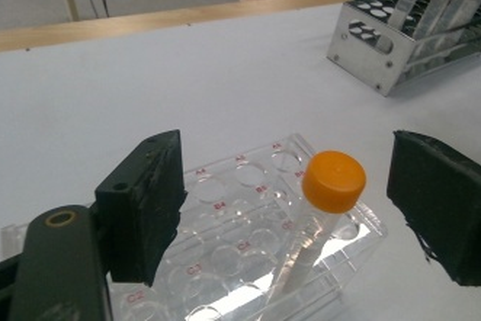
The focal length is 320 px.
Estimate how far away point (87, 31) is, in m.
0.443
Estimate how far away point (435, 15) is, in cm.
32.9
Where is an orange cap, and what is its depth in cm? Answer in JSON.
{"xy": [334, 177], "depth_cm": 10.7}
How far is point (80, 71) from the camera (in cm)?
33.9
